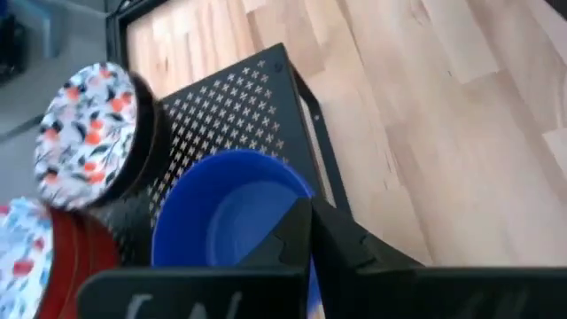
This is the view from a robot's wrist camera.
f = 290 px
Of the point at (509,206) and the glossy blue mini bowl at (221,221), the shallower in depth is the glossy blue mini bowl at (221,221).
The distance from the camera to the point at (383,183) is thirteen inches.
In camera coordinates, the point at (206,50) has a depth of eighteen inches.
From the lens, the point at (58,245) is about eight inches away.
